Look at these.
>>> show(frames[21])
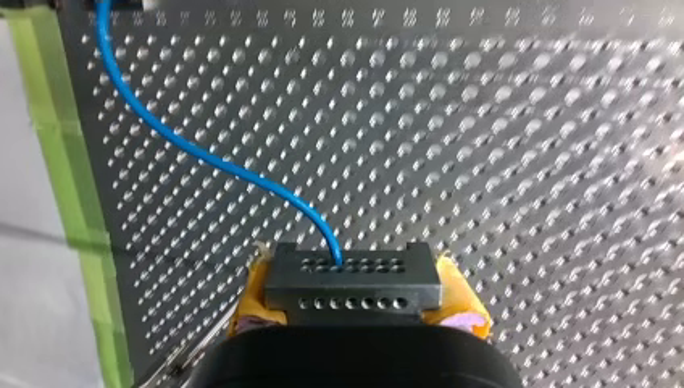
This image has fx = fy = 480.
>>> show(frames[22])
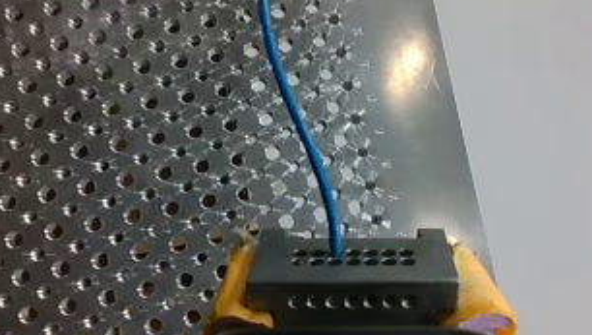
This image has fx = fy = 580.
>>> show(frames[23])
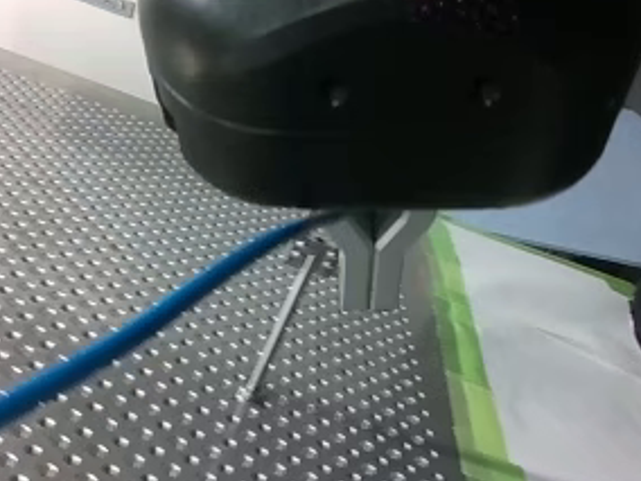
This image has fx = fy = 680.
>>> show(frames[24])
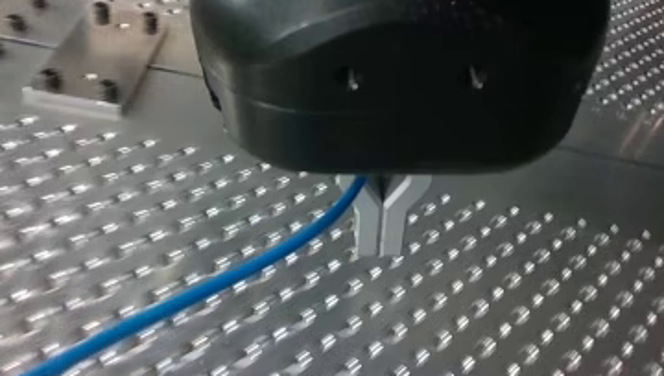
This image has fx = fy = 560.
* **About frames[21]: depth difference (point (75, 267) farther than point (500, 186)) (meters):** 0.155
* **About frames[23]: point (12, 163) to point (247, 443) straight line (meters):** 0.335
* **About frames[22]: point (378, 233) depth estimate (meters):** 0.329
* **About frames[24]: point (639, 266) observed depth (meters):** 0.297
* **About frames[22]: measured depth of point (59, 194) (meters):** 0.321
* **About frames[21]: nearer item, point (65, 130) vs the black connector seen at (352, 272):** black connector seen at (352, 272)
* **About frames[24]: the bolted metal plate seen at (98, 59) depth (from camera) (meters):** 0.329
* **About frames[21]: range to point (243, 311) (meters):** 0.113
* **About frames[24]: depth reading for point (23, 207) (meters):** 0.247
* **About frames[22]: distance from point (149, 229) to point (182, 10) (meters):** 0.123
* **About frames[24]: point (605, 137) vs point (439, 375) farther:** point (605, 137)
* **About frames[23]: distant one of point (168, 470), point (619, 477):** point (619, 477)
